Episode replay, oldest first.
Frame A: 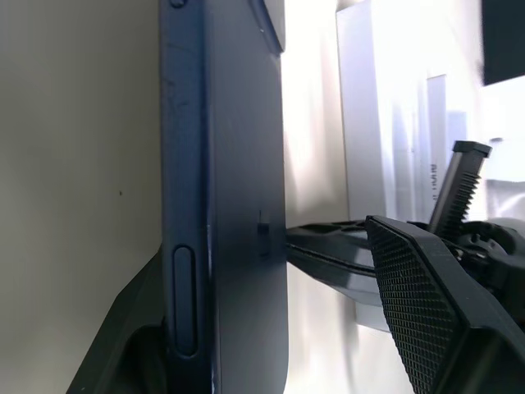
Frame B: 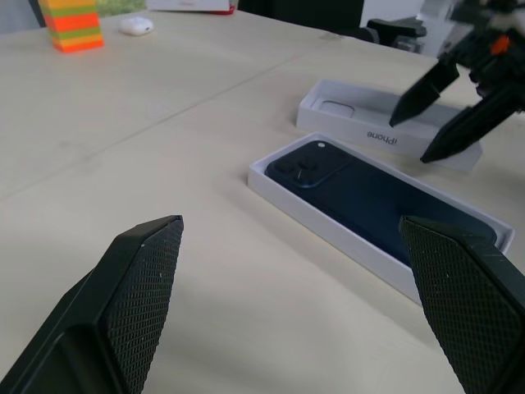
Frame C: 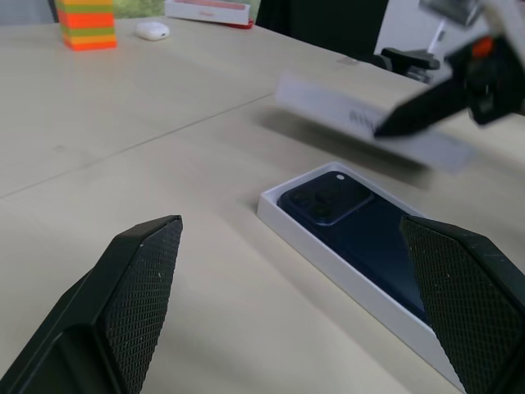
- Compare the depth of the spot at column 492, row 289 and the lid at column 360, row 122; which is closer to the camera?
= spot at column 492, row 289
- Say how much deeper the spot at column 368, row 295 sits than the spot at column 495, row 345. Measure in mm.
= 118
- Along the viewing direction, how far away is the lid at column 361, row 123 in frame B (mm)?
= 312
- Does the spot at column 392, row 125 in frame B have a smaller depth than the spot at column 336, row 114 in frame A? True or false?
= false
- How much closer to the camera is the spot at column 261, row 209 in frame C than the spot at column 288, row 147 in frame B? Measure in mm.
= 37
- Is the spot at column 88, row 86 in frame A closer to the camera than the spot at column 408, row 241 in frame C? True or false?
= true
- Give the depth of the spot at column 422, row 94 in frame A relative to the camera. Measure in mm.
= 257
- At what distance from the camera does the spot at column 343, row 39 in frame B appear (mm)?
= 639
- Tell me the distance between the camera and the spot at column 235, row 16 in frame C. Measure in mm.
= 677
